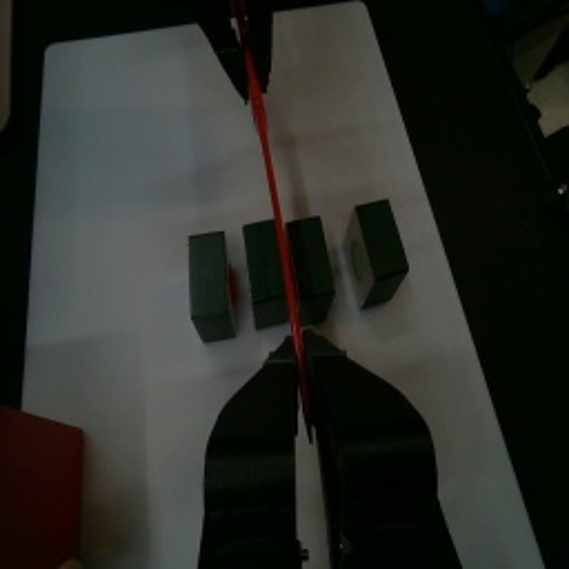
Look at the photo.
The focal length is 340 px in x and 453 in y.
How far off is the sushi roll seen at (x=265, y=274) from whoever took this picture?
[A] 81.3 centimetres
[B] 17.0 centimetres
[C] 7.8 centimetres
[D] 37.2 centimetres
[B] 17.0 centimetres
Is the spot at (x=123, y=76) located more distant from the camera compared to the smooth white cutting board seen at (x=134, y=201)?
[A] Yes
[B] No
[A] Yes
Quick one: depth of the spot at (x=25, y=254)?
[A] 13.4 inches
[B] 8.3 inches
[B] 8.3 inches
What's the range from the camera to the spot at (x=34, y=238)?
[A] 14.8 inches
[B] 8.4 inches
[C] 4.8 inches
[B] 8.4 inches
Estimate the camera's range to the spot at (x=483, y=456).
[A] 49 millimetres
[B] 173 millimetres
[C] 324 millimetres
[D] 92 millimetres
[B] 173 millimetres
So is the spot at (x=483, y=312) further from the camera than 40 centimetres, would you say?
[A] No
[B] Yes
[A] No
